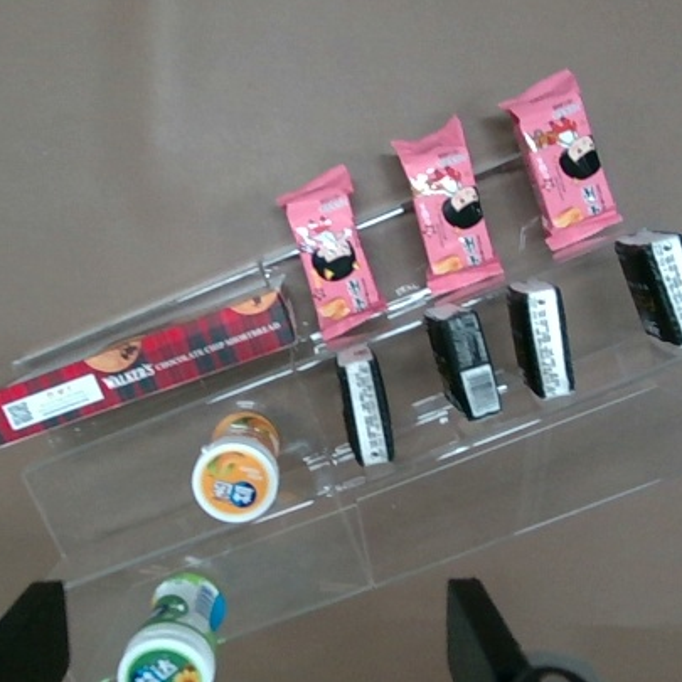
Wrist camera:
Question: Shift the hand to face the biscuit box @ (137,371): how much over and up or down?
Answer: left: 112 mm, up: 7 mm

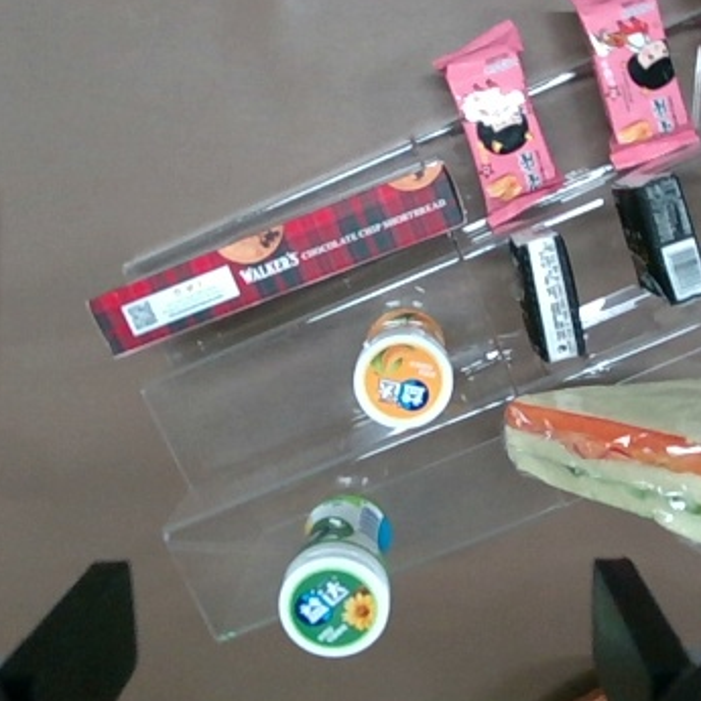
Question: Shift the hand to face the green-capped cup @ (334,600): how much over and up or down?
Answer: left: 34 mm, down: 125 mm

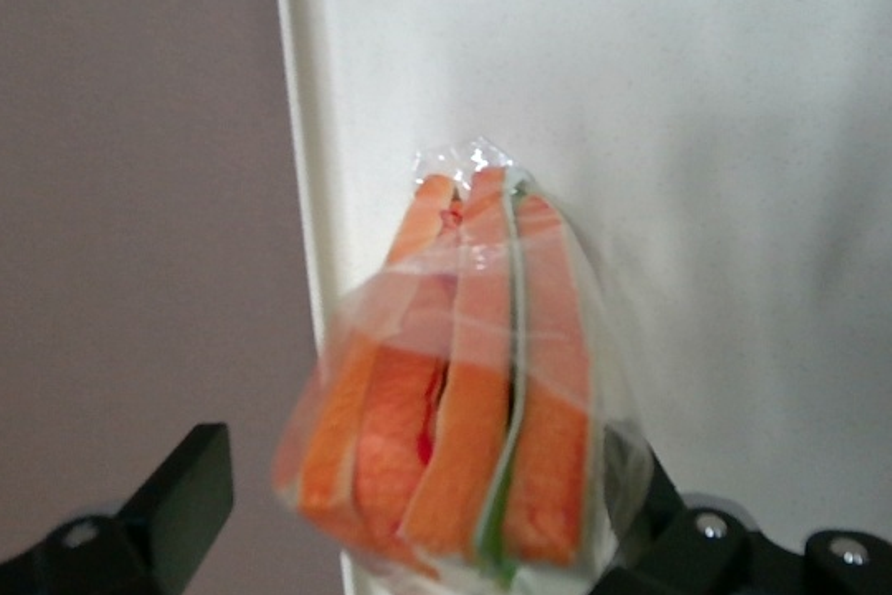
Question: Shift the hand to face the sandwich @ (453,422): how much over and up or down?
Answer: right: 8 mm, up: 19 mm

